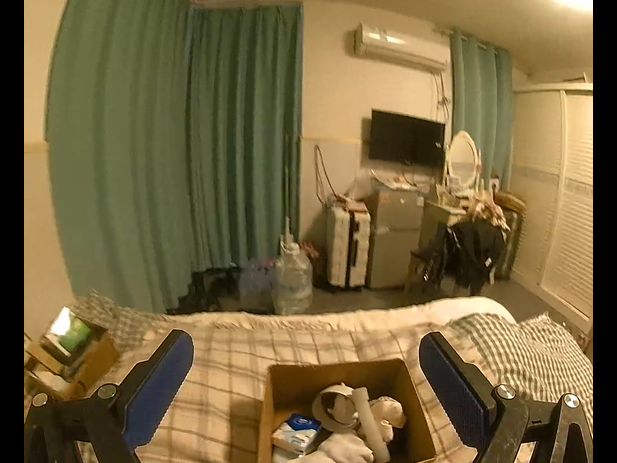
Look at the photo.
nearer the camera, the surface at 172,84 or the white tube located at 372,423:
white tube located at 372,423
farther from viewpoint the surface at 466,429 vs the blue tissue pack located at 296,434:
blue tissue pack located at 296,434
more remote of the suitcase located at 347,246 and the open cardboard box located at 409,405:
suitcase
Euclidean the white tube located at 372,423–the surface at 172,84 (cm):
213.3
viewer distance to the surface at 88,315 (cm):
54.6
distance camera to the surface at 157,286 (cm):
148.0
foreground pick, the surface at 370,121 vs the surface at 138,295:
surface at 138,295
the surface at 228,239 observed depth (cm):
235.5
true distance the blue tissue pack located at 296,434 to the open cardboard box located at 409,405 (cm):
17.4
